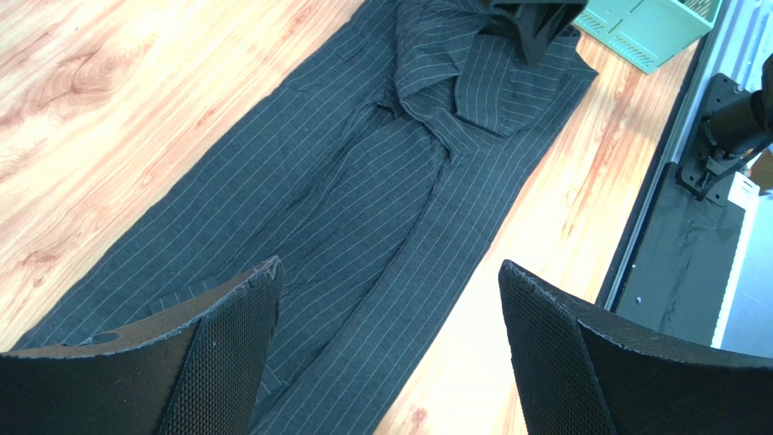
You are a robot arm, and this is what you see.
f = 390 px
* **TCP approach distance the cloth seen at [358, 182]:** 0.197 m.
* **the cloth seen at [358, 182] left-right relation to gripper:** Left.
